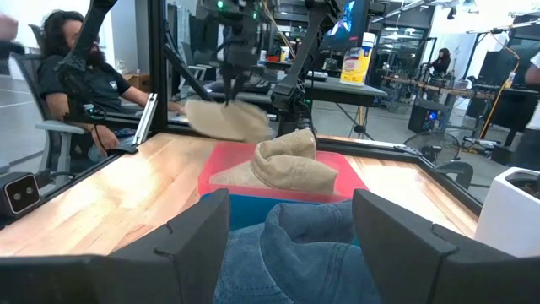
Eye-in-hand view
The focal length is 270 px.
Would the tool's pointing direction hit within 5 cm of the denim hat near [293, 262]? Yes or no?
No.
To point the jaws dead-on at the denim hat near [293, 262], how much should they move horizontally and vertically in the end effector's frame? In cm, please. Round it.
1 cm to the right, 11 cm down.
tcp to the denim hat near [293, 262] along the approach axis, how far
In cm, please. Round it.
9 cm.
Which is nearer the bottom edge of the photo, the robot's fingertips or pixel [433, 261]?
Pixel [433, 261].
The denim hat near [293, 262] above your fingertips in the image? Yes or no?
No.
